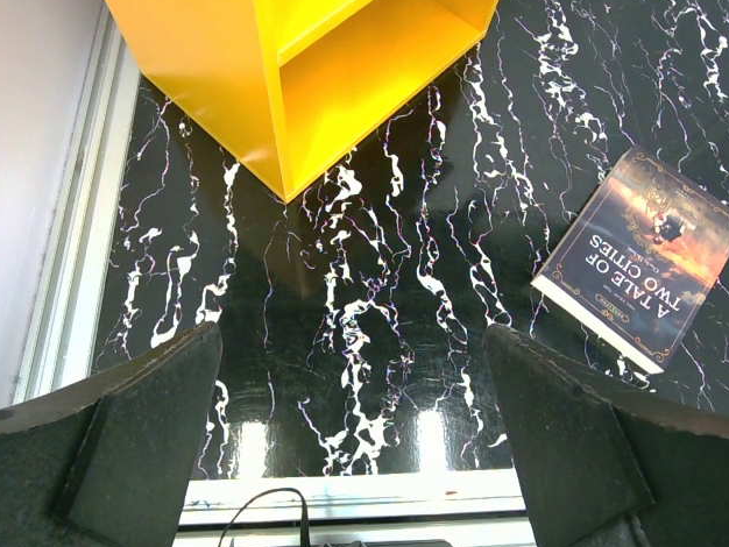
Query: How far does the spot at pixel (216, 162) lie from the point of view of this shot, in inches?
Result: 19.2 inches
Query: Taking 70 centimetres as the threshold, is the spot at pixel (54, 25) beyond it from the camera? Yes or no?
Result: no
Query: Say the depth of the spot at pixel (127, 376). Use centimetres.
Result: 9.5 centimetres
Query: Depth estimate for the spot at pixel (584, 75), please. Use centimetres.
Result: 56.9 centimetres
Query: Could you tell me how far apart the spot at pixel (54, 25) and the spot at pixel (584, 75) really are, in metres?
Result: 0.607 metres
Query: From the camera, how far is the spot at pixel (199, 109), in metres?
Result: 0.460 metres
